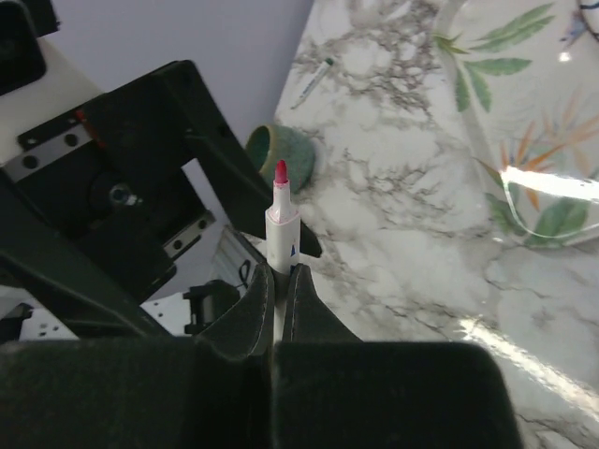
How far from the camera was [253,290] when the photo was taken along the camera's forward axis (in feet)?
0.370

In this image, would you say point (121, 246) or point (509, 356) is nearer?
point (121, 246)

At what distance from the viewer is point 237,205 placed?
210 mm

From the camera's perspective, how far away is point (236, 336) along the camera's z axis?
0.257ft

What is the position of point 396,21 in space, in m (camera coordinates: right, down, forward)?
(0.127, -0.278, 0.492)

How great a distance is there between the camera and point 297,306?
9.8 cm

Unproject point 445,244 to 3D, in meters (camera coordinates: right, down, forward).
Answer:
(0.147, 0.018, 0.375)

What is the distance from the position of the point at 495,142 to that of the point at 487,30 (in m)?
0.126

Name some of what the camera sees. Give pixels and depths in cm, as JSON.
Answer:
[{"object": "bowl", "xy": [281, 150], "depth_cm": 53.2}]

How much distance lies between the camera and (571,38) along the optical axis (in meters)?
0.309

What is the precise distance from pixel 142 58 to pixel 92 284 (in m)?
0.577

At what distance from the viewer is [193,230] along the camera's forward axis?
227 mm

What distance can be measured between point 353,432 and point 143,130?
0.193m

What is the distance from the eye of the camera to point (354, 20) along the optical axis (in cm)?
56.7

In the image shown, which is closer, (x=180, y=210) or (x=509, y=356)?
(x=180, y=210)

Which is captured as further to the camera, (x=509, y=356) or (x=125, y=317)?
(x=509, y=356)

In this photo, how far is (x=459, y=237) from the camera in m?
0.365

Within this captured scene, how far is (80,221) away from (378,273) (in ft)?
1.082
